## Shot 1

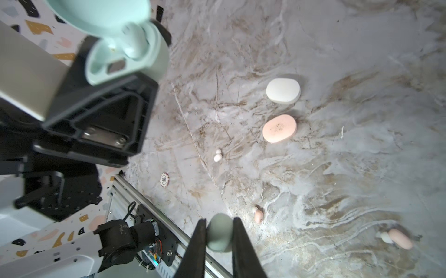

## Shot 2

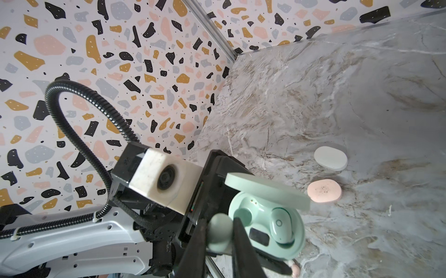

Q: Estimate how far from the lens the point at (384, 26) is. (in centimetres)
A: 38.2 centimeters
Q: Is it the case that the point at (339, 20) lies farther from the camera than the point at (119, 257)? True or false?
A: True
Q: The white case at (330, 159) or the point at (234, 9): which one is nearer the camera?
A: The white case at (330, 159)
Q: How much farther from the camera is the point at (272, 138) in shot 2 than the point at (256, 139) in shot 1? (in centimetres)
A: 14.0 centimeters
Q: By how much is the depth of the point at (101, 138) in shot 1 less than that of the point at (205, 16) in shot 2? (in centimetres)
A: 55.2 centimeters
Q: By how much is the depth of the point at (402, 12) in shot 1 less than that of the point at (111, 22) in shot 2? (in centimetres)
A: 29.3 centimeters
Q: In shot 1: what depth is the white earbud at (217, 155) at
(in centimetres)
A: 36.1 centimeters
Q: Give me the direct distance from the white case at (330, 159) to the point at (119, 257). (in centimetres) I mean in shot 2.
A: 50.7 centimeters
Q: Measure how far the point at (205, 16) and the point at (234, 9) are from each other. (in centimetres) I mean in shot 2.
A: 15.5 centimeters
